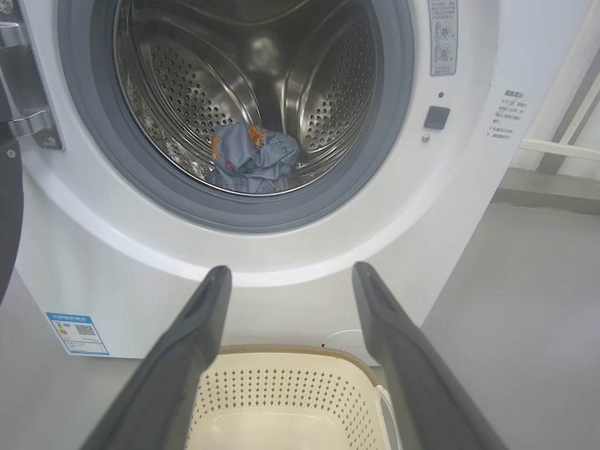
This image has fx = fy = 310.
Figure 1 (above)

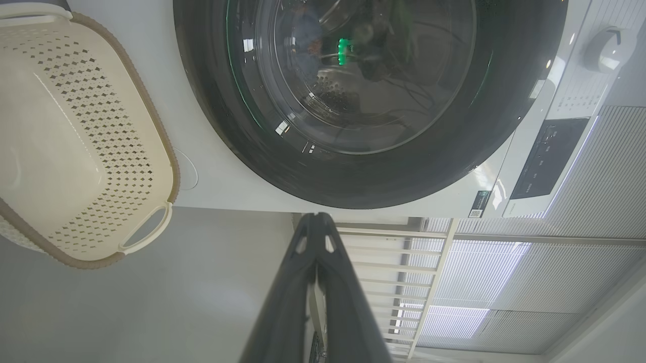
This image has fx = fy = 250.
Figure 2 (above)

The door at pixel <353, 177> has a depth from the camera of 39.5 cm.
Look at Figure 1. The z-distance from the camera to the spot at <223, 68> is 55.4 cm.
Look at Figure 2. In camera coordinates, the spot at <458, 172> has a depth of 35.3 cm.
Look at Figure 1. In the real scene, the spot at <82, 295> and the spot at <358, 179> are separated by 39.1 cm, point to point.
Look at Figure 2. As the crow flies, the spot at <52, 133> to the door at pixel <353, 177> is 46.0 cm.
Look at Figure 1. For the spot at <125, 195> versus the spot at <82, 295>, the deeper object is the spot at <82, 295>.
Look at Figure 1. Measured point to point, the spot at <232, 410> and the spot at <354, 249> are 31.4 cm apart.
